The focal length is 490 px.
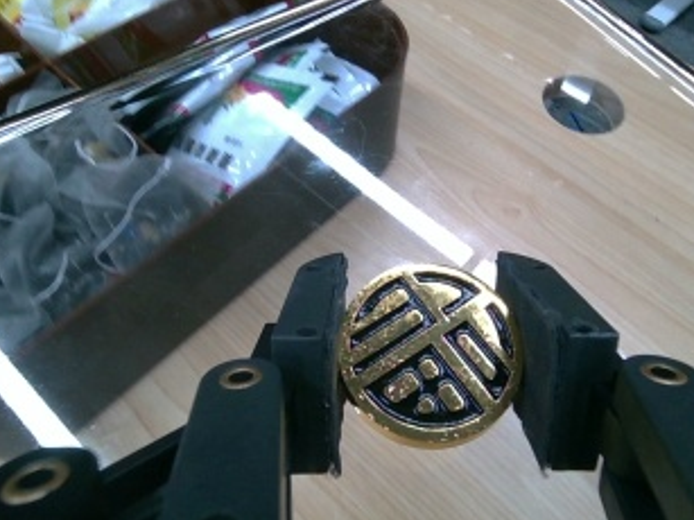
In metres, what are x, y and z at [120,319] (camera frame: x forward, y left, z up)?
(0.174, 0.078, -0.021)

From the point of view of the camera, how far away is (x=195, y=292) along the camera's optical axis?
19.9 cm

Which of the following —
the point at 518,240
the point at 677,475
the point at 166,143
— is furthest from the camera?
the point at 518,240

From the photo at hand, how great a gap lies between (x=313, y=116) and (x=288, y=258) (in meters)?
0.068

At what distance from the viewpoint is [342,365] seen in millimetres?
87

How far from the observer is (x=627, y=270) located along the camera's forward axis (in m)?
0.234

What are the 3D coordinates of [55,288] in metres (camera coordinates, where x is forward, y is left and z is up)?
(0.177, 0.102, -0.010)

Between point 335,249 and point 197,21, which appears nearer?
point 335,249

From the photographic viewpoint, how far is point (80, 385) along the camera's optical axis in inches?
7.11

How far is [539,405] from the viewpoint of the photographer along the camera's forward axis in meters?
0.079

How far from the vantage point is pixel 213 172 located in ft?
0.698

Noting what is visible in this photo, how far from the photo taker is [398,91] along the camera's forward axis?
0.733 ft

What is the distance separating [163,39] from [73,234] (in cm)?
13.1

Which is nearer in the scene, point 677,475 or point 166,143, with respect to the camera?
point 677,475

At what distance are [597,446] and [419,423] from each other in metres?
0.028

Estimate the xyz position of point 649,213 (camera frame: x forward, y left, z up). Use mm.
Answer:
(251, -162, 25)

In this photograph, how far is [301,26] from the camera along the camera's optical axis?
254 millimetres

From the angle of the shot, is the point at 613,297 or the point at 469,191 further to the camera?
the point at 469,191

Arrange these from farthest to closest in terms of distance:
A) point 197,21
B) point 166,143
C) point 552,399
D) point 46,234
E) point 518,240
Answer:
point 197,21
point 518,240
point 166,143
point 46,234
point 552,399

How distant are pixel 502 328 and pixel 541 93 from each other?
255mm

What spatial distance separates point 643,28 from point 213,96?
1532mm

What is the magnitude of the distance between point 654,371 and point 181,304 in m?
0.169

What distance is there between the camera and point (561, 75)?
0.994 ft
